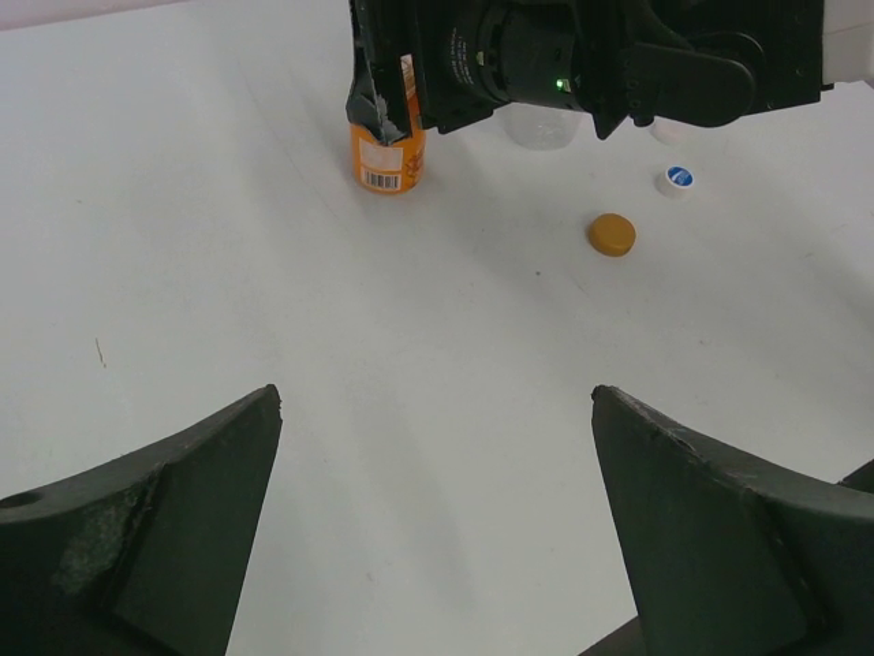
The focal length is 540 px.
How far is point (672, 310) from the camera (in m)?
0.448
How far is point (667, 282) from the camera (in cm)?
46.1
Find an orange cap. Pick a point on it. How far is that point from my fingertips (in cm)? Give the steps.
Where the fingertips would meet: at (435, 395), depth ~ 14.9 cm
Orange cap: at (613, 233), depth ~ 46.6 cm
Ahead = object depth - fingertip depth = 46.6 - 14.9 = 31.7 cm
Right of the fingertips ~ 15.3 cm
Down from the fingertips ~ -10.4 cm
Straight-line distance = sqrt(ahead**2 + right**2 + down**2) = sqrt(31.7**2 + 15.3**2 + (-10.4)**2) = 36.7 cm
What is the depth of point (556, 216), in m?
0.482
